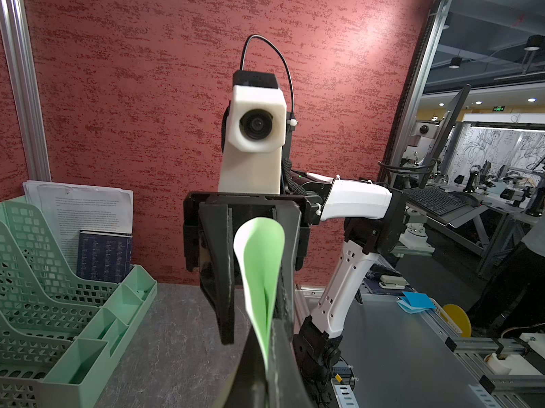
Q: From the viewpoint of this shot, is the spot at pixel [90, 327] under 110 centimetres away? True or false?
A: true
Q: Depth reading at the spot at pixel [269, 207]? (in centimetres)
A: 16.8
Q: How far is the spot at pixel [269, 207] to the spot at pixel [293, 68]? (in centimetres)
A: 58.8
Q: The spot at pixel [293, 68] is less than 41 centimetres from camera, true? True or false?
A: false
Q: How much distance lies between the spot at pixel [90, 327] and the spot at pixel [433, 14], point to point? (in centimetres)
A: 110.5
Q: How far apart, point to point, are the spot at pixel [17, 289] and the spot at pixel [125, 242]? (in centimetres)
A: 23.1
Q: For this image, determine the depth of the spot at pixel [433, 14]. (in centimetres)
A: 61.5
